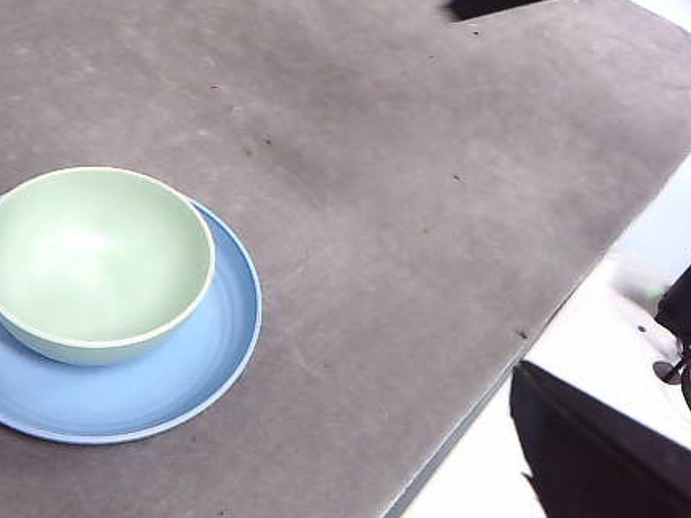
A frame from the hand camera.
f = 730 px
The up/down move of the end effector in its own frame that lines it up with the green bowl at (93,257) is 12.8 cm down.
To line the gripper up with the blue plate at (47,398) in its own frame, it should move 11.4 cm to the left and 17.4 cm down.
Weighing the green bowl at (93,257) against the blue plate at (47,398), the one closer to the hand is the blue plate.
